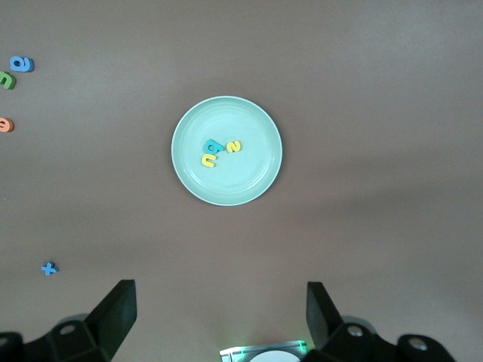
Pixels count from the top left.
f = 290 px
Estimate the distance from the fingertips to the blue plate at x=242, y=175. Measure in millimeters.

roughly 397mm

